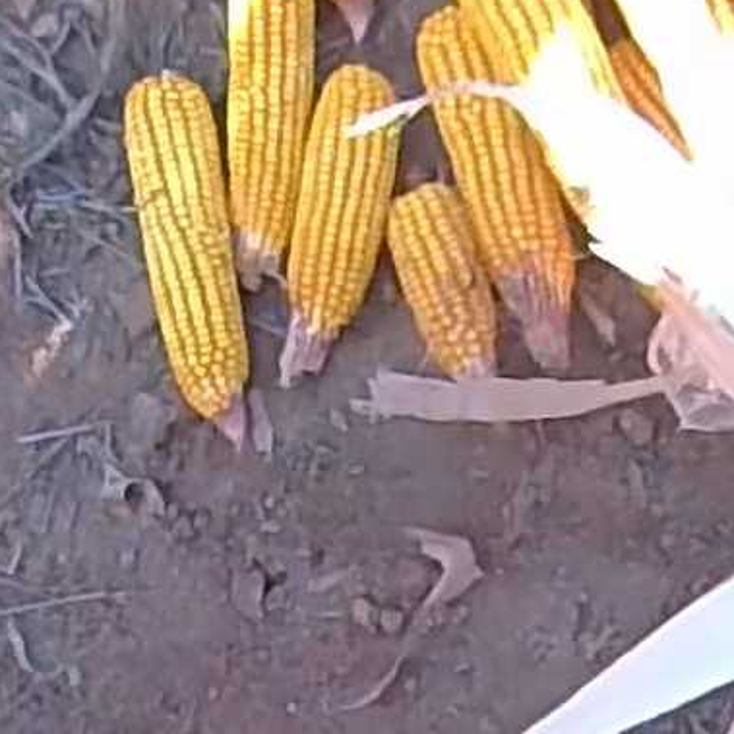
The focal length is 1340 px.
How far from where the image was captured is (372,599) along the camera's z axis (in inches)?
27.27

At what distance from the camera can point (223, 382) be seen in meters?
0.70

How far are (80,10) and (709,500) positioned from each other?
1.428ft

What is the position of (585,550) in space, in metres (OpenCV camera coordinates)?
(0.113, 0.095, 0.687)

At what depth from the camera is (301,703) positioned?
68.7 cm

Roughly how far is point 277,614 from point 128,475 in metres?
0.11

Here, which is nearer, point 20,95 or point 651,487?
point 651,487

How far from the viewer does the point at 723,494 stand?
26.63 inches

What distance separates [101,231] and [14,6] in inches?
5.35

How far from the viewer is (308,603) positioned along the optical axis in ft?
2.28

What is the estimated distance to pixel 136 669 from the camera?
0.70 m

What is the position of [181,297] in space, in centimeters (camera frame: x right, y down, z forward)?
(-9.6, -3.6, 69.8)

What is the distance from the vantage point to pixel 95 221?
752mm

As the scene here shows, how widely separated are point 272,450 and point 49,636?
0.15 m

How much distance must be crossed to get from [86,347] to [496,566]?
255mm

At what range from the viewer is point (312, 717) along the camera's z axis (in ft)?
2.25

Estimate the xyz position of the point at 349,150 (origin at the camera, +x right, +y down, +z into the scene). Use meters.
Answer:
(-0.009, -0.111, 0.696)

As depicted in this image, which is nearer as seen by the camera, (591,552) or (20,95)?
(591,552)

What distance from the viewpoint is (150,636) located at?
702 millimetres

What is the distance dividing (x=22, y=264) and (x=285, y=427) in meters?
0.17
